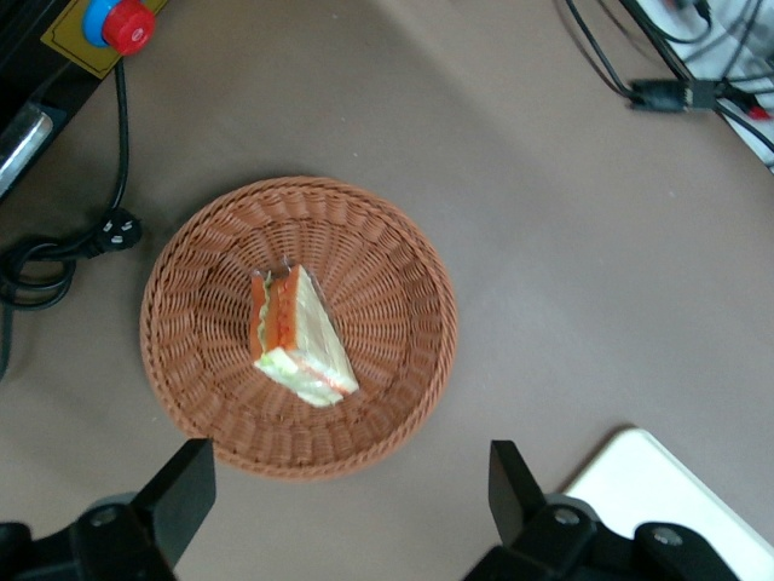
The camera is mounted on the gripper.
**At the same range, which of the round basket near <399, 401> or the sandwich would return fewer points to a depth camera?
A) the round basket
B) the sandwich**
B)

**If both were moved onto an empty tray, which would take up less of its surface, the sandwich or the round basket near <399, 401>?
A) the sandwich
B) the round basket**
A)

